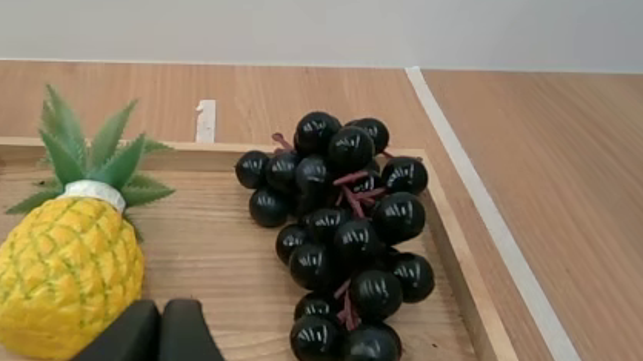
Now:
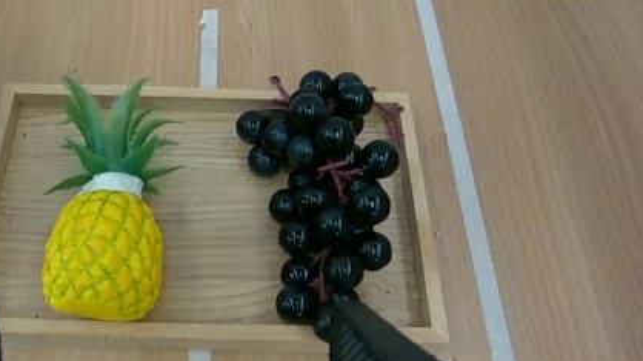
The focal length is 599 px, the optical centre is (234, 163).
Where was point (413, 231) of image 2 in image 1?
[454, 276]
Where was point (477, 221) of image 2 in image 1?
[529, 279]
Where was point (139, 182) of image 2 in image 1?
[120, 198]
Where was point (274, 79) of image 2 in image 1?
[276, 135]
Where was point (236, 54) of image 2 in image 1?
[234, 133]
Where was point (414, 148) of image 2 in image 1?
[440, 194]
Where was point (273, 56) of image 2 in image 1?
[274, 134]
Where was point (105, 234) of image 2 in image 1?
[71, 225]
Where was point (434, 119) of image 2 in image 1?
[456, 186]
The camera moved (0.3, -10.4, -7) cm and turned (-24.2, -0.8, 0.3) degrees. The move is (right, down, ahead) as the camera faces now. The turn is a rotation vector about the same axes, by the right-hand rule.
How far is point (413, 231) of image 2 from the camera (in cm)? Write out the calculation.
Match in image 1: (454, 276)
Lens distortion: small
Without the rotation = (454, 276) rotated by (24.2, 0.8, -0.3) degrees = (466, 18)
Shift in y = 18 - 231 = -213 px
Pixels from centre = 18 - 163 = -145 px
Depth = (focal length · move down - pixels from centre · move ahead) / shift = (599 · (-10.4) - (-145) · (-7)) / (-213) = (-6229.6 - 1015) / (-213) = -7244.6 / (-213) = 34.0 cm
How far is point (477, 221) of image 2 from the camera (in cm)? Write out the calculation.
Match in image 1: (529, 279)
Lens distortion: small
Without the rotation = (529, 279) rotated by (24.2, 0.8, -0.3) degrees = (542, 20)
Shift in y = 20 - 221 = -201 px
Pixels from centre = 20 - 163 = -143 px
Depth = (focal length · move down - pixels from centre · move ahead) / shift = (599 · (-10.4) - (-143) · (-7)) / (-201) = (-6229.6 - 1001) / (-201) = -7230.6 / (-201) = 36.0 cm
